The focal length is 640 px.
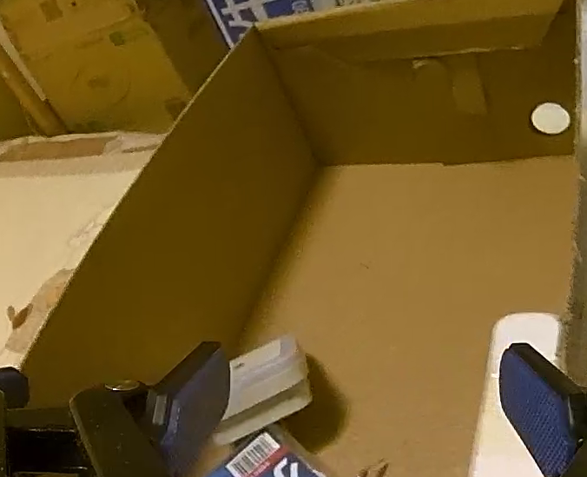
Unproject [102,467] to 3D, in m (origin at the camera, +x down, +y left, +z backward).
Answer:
(0.028, 0.023, -0.073)

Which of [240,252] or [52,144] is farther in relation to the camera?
[52,144]

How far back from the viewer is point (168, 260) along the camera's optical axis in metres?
0.345

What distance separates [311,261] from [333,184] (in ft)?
0.231

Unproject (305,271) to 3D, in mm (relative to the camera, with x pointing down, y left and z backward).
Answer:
(21, -7, -422)

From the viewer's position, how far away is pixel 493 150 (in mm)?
415

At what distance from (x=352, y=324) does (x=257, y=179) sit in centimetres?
11.3

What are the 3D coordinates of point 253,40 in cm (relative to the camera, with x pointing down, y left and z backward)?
(-12.8, 2.7, -41.0)

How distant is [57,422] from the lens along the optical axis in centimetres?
8.9

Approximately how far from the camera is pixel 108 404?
9.6 cm

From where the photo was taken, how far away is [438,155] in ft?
1.429

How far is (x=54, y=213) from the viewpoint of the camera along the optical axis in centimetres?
117.8

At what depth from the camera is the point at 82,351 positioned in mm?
289

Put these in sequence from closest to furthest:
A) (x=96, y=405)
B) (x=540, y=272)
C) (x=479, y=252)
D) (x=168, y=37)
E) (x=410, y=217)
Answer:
(x=96, y=405) < (x=540, y=272) < (x=479, y=252) < (x=410, y=217) < (x=168, y=37)

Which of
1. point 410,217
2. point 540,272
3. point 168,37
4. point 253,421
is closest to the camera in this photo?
point 253,421

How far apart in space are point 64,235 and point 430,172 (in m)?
0.843

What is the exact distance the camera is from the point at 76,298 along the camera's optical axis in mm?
288

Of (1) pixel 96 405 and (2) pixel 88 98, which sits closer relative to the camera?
(1) pixel 96 405

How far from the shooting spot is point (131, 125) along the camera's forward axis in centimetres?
132.6

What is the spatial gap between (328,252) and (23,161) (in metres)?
1.177

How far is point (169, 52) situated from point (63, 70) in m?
0.280

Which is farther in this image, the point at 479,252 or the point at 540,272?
the point at 479,252

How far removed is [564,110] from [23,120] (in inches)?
56.19
